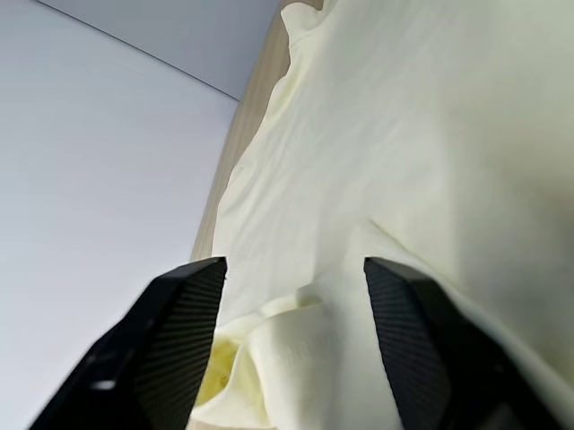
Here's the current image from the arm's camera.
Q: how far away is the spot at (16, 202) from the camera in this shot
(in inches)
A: 20.9 inches
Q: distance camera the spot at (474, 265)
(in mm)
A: 111 millimeters
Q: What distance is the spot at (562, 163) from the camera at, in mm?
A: 96 millimeters
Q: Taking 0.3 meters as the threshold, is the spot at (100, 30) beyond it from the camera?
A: yes
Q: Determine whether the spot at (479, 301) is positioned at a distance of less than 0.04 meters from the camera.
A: no
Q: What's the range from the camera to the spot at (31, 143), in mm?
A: 569 millimeters
